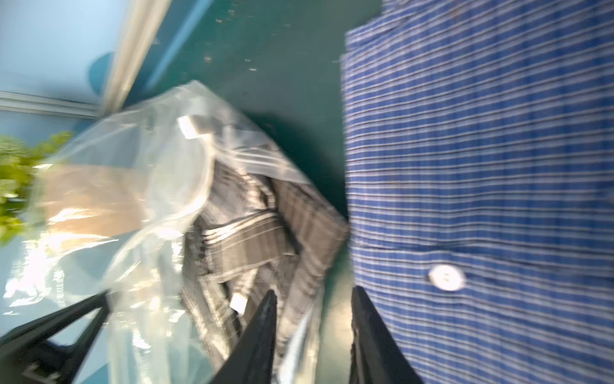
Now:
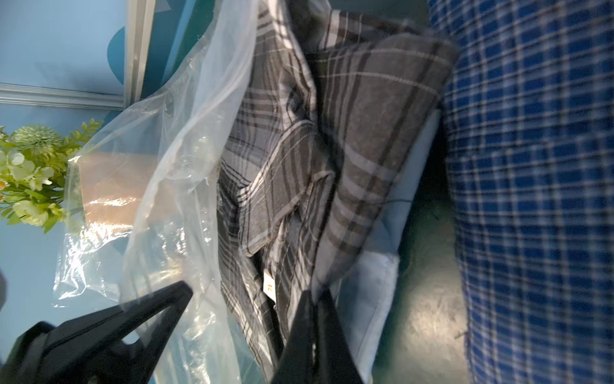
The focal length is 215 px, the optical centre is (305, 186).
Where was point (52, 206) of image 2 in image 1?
[11, 220]
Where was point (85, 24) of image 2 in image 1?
[70, 46]
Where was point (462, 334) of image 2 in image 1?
hidden
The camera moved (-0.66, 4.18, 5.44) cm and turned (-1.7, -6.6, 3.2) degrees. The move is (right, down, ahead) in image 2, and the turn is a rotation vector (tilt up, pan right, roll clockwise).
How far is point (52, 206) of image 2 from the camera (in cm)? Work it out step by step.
In image 1: (11, 220)
Lens distortion: small
Corrected for the turn = (11, 220) rotated by (1.7, 6.6, -3.2) degrees = (76, 223)
Disparity in x = 76 - 52 = 24 px
Pixels from centre = 76 - 305 = -229 px
Depth = (focal length × move right - pixels from centre × move ahead) / disparity = (215 × (-0.66) - (-229) × 5.44) / 24 = (-141.9 - (-1245.76)) / 24 = 1103.86 / 24 = 46.0 cm
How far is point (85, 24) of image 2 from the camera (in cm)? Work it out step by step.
In image 1: (70, 46)
Lens distortion: small, but non-square pixels can throw off triangulation
Estimated depth ≈ 39.2 cm
